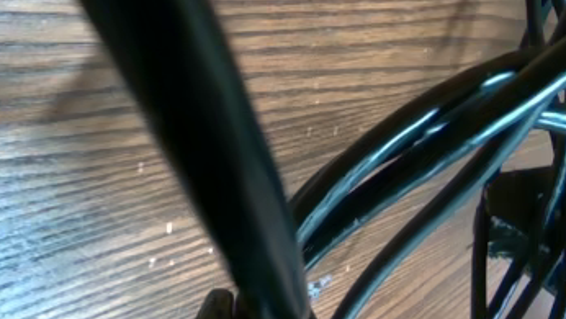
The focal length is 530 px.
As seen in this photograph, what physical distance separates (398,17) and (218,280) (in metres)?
0.10

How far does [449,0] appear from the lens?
0.19 meters

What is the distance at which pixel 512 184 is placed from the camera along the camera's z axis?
199 mm

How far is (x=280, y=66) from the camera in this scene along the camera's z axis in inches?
5.88

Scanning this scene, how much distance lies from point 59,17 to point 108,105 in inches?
0.91

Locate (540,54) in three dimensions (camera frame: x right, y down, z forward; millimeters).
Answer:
(49, -20, 100)

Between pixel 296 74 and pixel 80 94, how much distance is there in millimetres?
65

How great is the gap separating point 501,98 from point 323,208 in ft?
0.13

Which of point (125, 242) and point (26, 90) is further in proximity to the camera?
point (125, 242)

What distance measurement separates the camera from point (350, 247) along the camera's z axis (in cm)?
21.8

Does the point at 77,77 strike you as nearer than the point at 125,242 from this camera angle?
Yes

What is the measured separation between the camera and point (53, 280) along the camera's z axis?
0.13 metres

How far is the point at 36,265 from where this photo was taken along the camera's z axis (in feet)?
0.41

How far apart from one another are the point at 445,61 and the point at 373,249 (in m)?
0.08

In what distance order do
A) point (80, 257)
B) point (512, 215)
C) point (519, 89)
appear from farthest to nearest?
point (512, 215), point (80, 257), point (519, 89)

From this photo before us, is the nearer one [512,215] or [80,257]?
[80,257]

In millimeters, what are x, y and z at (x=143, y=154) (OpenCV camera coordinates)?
(-35, -1, 131)

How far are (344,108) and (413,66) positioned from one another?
0.04m

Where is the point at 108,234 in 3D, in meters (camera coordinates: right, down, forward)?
(-0.044, 0.019, 0.134)

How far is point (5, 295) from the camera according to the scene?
0.398ft

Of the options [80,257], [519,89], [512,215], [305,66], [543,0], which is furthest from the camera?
[543,0]

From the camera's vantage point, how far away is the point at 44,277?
12.6cm

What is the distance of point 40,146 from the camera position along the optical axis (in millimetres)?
112
